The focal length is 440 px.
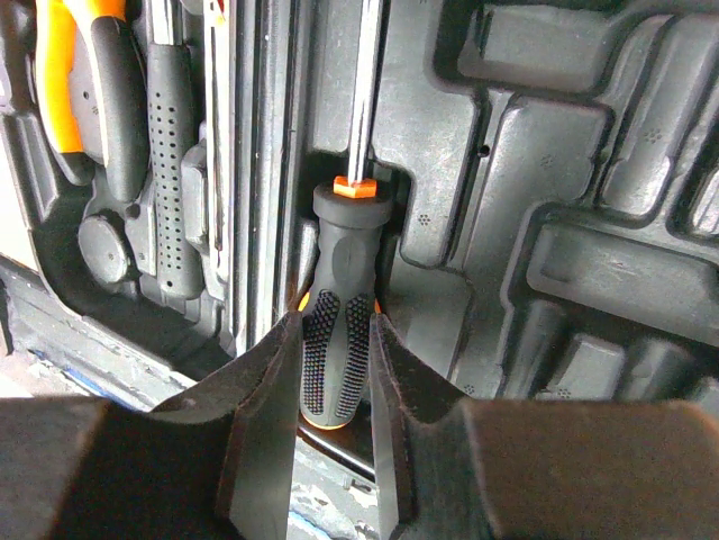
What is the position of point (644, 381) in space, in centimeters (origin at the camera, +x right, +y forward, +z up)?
(7.7, 11.5, -3.1)

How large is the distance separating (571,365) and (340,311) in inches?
2.72

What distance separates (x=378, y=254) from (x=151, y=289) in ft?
0.459

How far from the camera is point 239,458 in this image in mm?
61

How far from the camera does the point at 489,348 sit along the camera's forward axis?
0.137m

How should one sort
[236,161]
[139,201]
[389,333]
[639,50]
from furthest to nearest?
1. [139,201]
2. [236,161]
3. [389,333]
4. [639,50]

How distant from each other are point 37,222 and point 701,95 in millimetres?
264

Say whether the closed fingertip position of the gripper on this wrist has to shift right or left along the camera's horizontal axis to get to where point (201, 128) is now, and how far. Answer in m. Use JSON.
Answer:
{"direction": "left", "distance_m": 0.052}

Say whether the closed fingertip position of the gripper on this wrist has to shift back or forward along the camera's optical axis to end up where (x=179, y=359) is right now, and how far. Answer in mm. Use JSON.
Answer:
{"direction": "forward", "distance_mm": 59}

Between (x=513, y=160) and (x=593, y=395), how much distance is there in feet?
0.231

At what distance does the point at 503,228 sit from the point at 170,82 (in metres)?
0.128

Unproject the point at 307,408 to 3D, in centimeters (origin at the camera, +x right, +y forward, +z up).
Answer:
(-1.8, 16.1, -5.2)

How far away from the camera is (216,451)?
2.05 inches

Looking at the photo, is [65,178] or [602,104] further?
[65,178]

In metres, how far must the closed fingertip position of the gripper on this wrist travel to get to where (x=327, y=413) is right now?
0.035

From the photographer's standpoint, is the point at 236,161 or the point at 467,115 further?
the point at 236,161

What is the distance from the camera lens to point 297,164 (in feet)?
0.448

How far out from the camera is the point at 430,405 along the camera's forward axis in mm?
75

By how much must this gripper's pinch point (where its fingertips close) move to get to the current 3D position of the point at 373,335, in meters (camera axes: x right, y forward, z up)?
(0.011, -0.027, 0.000)

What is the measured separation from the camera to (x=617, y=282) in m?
0.115

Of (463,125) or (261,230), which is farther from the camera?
(261,230)

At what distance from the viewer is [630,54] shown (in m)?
0.095

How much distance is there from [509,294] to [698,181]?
0.051 m

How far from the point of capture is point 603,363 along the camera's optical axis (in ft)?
0.387

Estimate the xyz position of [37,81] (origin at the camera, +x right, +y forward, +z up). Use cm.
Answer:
(-13.5, 18.4, 7.9)

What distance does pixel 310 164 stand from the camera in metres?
0.138

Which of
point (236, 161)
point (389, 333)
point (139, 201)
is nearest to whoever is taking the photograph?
point (389, 333)
